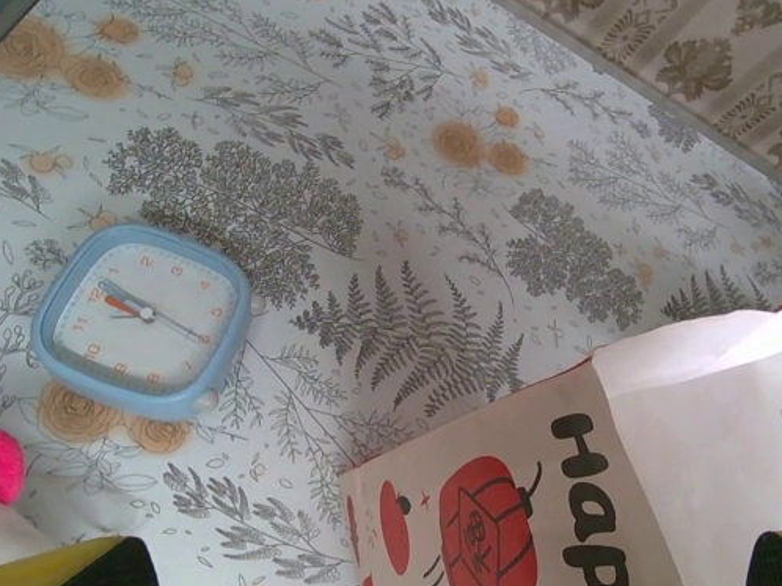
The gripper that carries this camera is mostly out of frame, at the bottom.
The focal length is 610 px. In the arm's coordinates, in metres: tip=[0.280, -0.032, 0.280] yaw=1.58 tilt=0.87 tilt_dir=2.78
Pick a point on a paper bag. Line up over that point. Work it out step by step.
Paper bag: pixel (553, 545)
Going straight down, the gripper lands at: (254, 560)
Offset right in the image ≈ 0.041 m
Offset up in the image ≈ 0.003 m
Image right, in the arm's axes = (cos(yaw), sin(yaw)) = (cos(1.58), sin(1.58)) = (-0.009, 1.000)
Image up, in the arm's axes = (-sin(yaw), cos(yaw)) = (-1.000, -0.009)
Move = offset right × image right + offset up × image up = 0.041 × (-0.009, 1.000) + 0.003 × (-1.000, -0.009) = (-0.003, 0.041) m
Goal = tip + move = (0.280, -0.032) + (-0.003, 0.041) = (0.277, 0.009) m
Distance to move = √((-0.003)² + 0.041²) = 0.041 m
Lined up to begin with (within 0.02 m)? 0.041 ≥ 0.02, so no
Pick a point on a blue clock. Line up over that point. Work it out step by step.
Blue clock: pixel (142, 321)
Going straight down, the gripper lands at: (254, 560)
Offset right in the image ≈ -0.069 m
Offset up in the image ≈ 0.116 m
Image right, in the arm's axes = (cos(yaw), sin(yaw)) = (cos(1.58), sin(1.58)) = (-0.009, 1.000)
Image up, in the arm's axes = (-sin(yaw), cos(yaw)) = (-1.000, -0.009)
Move = offset right × image right + offset up × image up = -0.069 × (-0.009, 1.000) + 0.116 × (-1.000, -0.009) = (-0.115, -0.070) m
Goal = tip + move = (0.280, -0.032) + (-0.115, -0.070) = (0.165, -0.102) m
Distance to move = √((-0.115)² + (-0.070)²) = 0.135 m
Lined up to begin with (within 0.02 m)? 0.135 ≥ 0.02, so no
